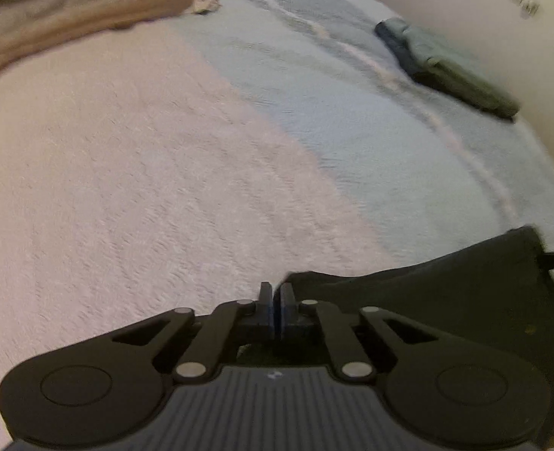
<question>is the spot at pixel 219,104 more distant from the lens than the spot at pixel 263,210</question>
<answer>Yes</answer>
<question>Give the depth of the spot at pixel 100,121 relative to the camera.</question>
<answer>About 8.1 inches</answer>
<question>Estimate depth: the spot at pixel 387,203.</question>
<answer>About 8.5 inches</answer>
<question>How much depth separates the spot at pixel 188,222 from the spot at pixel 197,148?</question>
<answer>About 1.4 inches</answer>
